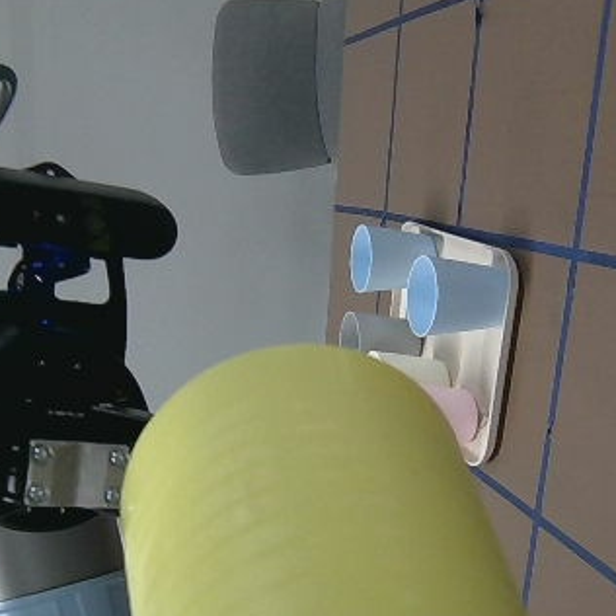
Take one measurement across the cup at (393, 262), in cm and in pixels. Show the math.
Real size ≈ 6.5 cm
Edge pixels: (393, 231), (393, 289)
Size in pixels = 289 − 231 = 58 px
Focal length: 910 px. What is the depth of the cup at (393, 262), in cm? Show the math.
Depth = focal length × real size / size in pixels = 910 × 6.5 / 58 = 102.0 cm
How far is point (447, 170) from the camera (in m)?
1.006
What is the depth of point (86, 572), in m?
0.374
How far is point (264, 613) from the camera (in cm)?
12.7
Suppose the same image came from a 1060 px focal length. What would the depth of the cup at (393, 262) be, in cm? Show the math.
Depth = focal length × real size / size in pixels = 1060 × 6.5 / 58 = 118.8 cm
